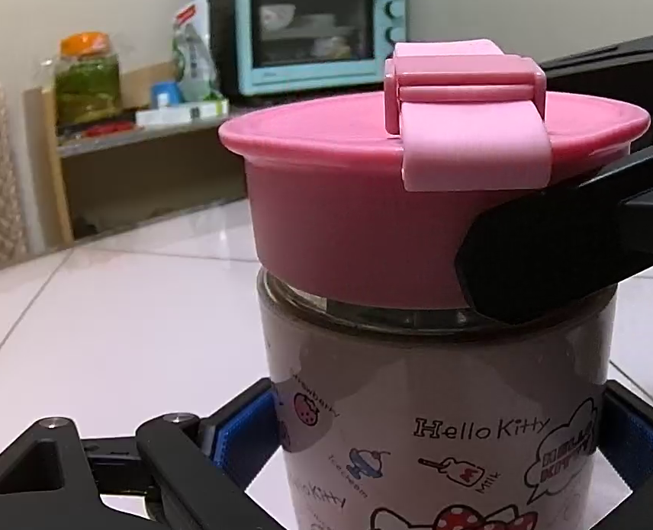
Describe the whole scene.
A bottle with a pink lid and cartoon prints is held between black gripper arms with blue pads. Behind it is a pale tiled floor, with a low shelf holding a jar and packages against the wall. A light blue oven-like appliance with a dark window stands in the background.

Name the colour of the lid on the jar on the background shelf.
The jar's lid is orange.

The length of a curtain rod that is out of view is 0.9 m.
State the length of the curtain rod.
The curtain rod is 0.9 m long.

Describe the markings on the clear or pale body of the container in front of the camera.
It has Hello Kitty lettering and small cartoon drawings, including a strawberry and a milk bottle.

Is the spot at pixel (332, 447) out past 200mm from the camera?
Nope.

